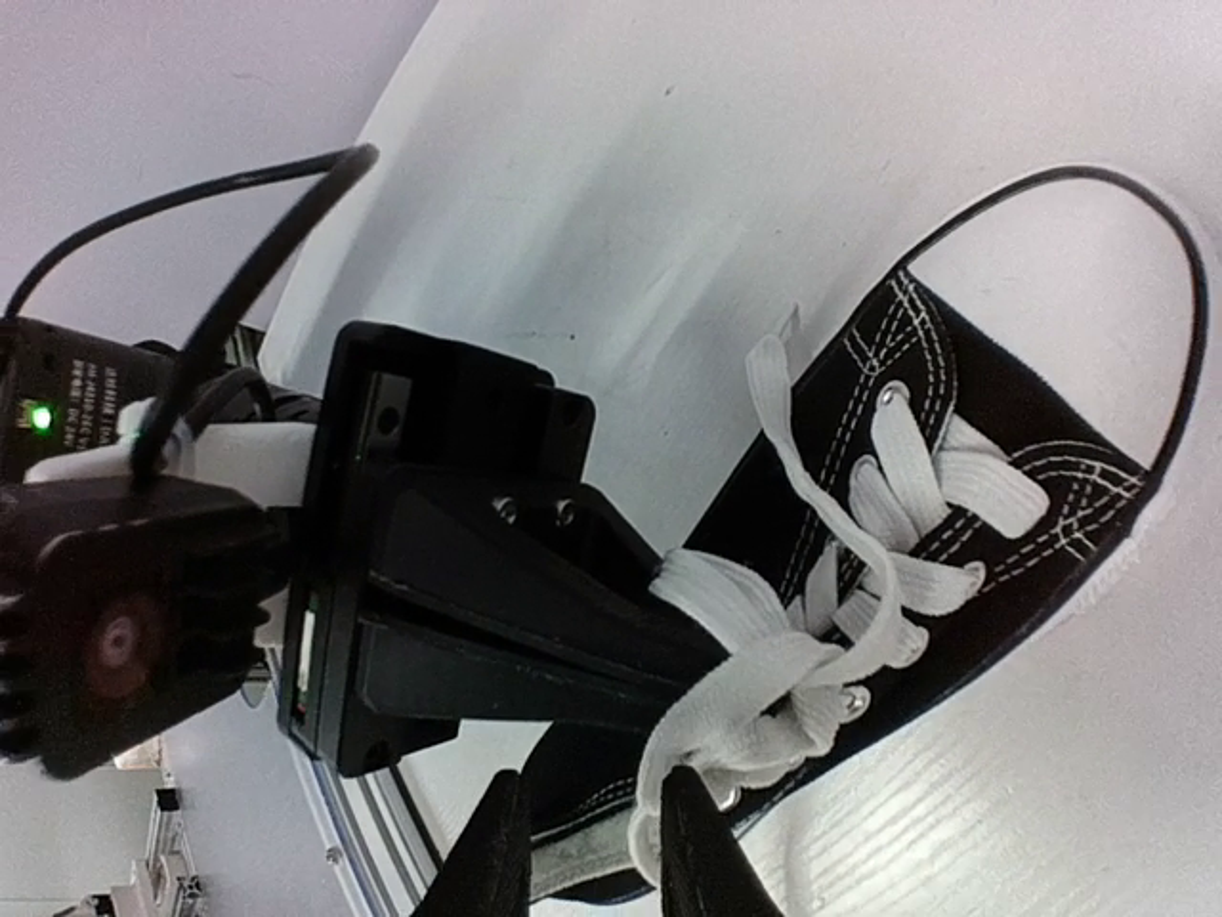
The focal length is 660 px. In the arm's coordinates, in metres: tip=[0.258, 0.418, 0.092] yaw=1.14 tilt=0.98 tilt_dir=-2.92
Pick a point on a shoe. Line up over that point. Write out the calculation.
Shoe: at (948, 486)
Going straight down, the gripper lands at: (836, 714)
Error right in the picture ≈ 0.044 m
Error up in the picture ≈ 0.048 m
Picture right, in the arm's axes = (cos(yaw), sin(yaw)) = (cos(1.14), sin(1.14)) = (0.418, 0.909)
Picture up, in the arm's axes = (-sin(yaw), cos(yaw)) = (-0.909, 0.418)
Move = error right * picture right + error up * picture up = 0.044 * (0.418, 0.909) + 0.048 * (-0.909, 0.418) = (-0.025, 0.060) m
New position = tip + move = (0.258, 0.418) + (-0.025, 0.060) = (0.233, 0.478) m
Length of the move = sqrt((-0.025)^2 + 0.060^2) = 0.065 m
Lined up already (within 0.02 m)? 0.065 >= 0.02, so no
